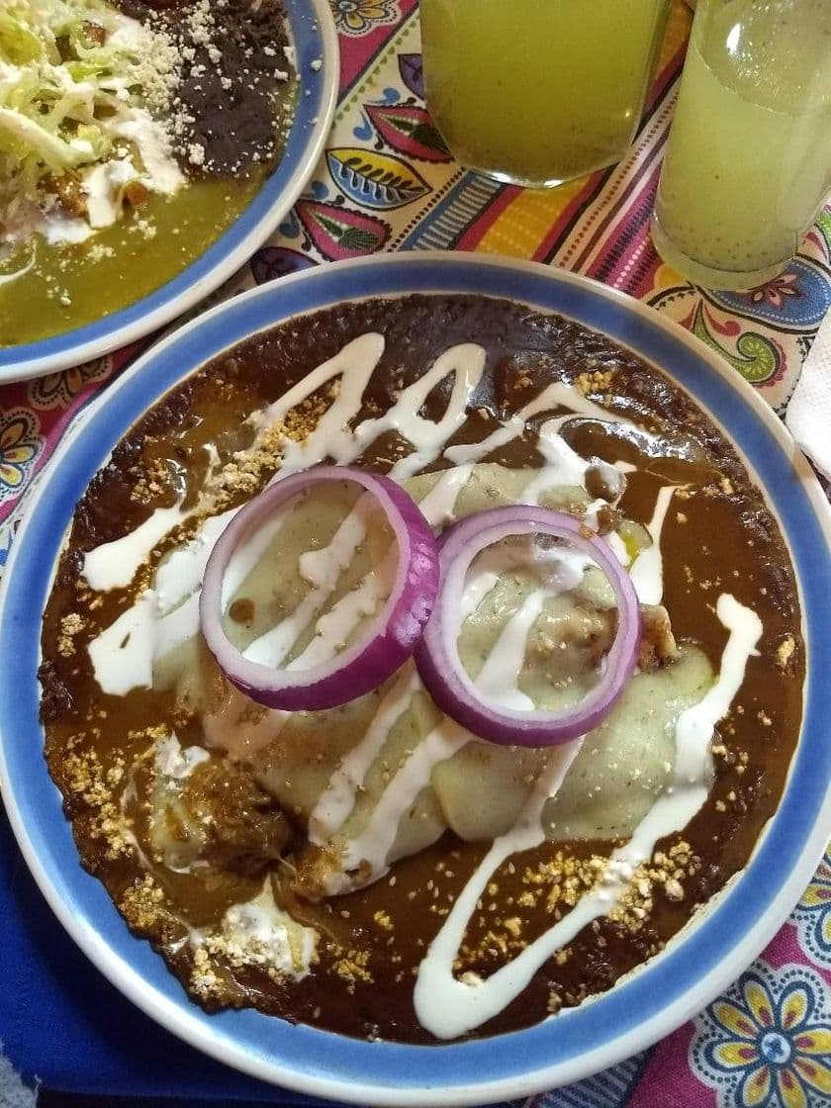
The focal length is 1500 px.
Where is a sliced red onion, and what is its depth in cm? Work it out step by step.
Pixel: (379, 631)
Opposite edges: (243, 692), (416, 506)
Apparent span = √((416 − 243)² + (692 − 506)²) = 254 px
True span ≈ 7.6 cm
Depth = focal length × true span / apparent span = 1500 × 7.6 / 254 = 44.9 cm
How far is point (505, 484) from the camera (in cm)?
48.9
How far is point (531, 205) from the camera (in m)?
0.55
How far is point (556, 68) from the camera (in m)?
0.49
